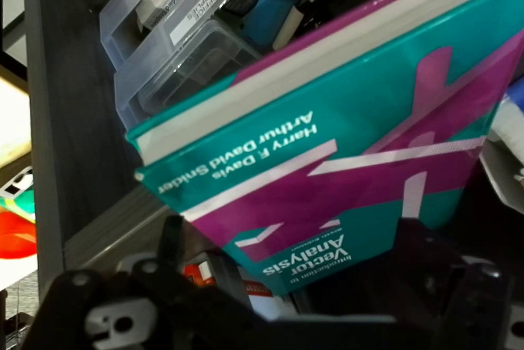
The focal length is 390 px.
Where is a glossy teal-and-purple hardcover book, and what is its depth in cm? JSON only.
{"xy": [331, 132], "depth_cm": 15.9}
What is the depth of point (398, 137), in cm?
17.9
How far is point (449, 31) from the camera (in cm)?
13.1
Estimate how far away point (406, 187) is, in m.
0.231
